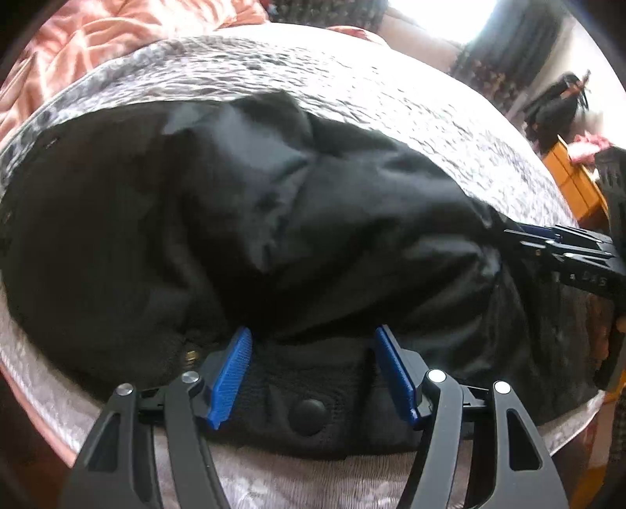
**Quick one: depth of the surface at (322, 162)? (Unit: centimetres) Format: JSON**
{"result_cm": 14.8}

**Let me know the depth of the surface at (188, 264). (Unit: centimetres) Format: JSON**
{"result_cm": 10.8}

**How far into the scene is the surface at (224, 268), counting from the camera? (Unit: centimetres) Format: JSON**
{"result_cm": 11.2}

**Say how far the surface at (415, 147) is from the surface at (188, 264). (Unit: centimetres) Format: JSON**
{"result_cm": 25.6}

**Depth of the surface at (415, 147) from the viewer? (Unit: centimetres) Format: JSON**
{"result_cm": 23.2}

**What is the distance between the camera and the surface at (476, 227)? (Unit: centimetres) Format: JSON**
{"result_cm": 14.8}

**How far does the surface at (366, 457) lie from the point of view of this shot? (Unit: centimetres) Format: JSON**
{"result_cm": 10.1}

